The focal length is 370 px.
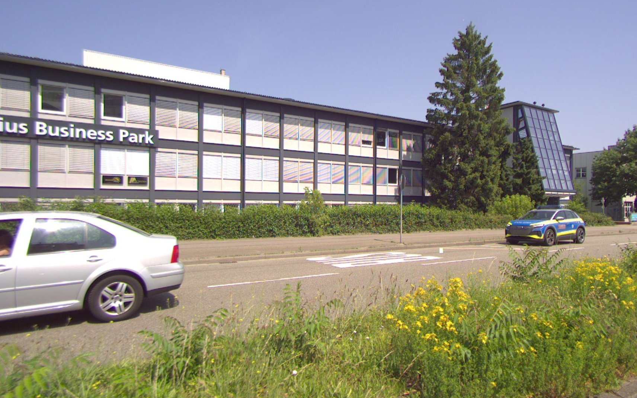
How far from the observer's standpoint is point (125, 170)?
2575 cm

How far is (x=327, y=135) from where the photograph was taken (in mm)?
33232

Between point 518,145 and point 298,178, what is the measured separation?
21.7 metres

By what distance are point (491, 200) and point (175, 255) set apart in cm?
2679

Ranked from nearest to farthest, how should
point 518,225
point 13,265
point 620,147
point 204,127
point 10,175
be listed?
point 13,265 < point 518,225 < point 10,175 < point 204,127 < point 620,147

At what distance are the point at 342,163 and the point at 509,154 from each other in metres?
20.3

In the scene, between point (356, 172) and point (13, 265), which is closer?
point (13, 265)

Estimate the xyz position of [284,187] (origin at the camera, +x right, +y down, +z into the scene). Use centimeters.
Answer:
(-288, -93, 3132)

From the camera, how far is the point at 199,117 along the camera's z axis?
27.9 meters

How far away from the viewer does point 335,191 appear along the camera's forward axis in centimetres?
3359

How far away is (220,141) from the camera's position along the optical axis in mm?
28677

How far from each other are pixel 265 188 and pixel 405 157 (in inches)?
608

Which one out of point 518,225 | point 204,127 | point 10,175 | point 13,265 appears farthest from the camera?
point 204,127

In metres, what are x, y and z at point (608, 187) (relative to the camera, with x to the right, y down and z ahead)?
(47.75, -1.80, 58.17)

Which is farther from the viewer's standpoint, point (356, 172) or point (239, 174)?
point (356, 172)

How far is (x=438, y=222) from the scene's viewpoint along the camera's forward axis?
22222mm

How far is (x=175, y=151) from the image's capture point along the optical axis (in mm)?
27195

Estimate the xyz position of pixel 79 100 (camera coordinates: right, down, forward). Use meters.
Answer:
(-15.44, -6.12, 24.56)

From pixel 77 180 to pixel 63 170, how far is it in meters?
0.92

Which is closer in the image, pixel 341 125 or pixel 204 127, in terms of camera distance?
pixel 204 127

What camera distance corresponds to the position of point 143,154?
86.3ft

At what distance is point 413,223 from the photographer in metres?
21.0

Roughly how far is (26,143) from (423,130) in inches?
1304
